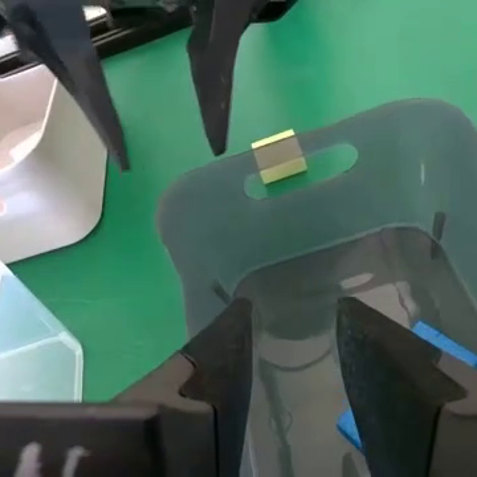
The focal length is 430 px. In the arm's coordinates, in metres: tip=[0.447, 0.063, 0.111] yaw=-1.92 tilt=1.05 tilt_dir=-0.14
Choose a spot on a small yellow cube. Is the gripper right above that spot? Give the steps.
Small yellow cube: pixel (280, 157)
Spot straight below the gripper: (355, 423)
Offset right in the image ≈ -0.009 m
Offset up in the image ≈ 0.097 m
Image right, in the arm's axes = (cos(yaw), sin(yaw)) = (cos(-1.92), sin(-1.92)) = (-0.342, -0.940)
Image up, in the arm's axes = (-sin(yaw), cos(yaw)) = (0.940, -0.342)
Move = offset right × image right + offset up × image up = -0.009 × (-0.342, -0.940) + 0.097 × (0.940, -0.342) = (0.094, -0.025) m
Goal = tip + move = (0.447, 0.063) + (0.094, -0.025) = (0.541, 0.038) m
Length of the move = √(0.094² + (-0.025)²) = 0.097 m
Lined up (within 0.02 m)? 0.097 ≥ 0.02, so no
